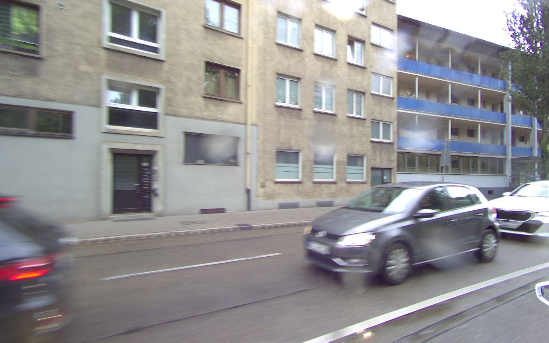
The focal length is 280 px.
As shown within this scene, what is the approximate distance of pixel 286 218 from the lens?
34.3 feet

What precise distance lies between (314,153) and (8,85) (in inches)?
463

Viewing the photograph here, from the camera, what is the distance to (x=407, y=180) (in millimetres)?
19778

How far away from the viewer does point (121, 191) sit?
10.2 metres

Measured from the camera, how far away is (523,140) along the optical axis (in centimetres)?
2743

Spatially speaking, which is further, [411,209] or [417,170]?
[417,170]

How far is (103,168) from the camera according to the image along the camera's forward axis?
9.52 metres

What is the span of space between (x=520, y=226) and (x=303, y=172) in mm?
8617

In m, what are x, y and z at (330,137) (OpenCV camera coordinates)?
(2.82, -1.82, 14.85)

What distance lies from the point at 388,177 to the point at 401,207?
13.8 m

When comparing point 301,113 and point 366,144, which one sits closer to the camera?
point 301,113

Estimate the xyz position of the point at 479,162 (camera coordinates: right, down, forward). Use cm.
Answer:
(1792, -96, 2485)

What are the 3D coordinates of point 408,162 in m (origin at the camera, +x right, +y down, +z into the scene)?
(10.28, -0.81, 21.89)

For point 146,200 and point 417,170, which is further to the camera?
point 417,170

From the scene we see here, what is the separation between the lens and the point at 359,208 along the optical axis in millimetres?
4890

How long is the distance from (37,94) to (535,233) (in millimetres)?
14144

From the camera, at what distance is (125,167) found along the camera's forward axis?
33.5 feet

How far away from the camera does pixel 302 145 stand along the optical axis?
14.1m

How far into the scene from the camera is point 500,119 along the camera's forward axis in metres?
23.9

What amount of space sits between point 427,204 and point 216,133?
28.8ft

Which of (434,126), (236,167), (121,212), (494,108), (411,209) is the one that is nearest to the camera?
(411,209)

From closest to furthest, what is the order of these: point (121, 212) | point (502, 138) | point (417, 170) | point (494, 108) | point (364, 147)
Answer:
point (121, 212) < point (364, 147) < point (417, 170) < point (502, 138) < point (494, 108)

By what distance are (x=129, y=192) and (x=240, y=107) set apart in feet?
18.1
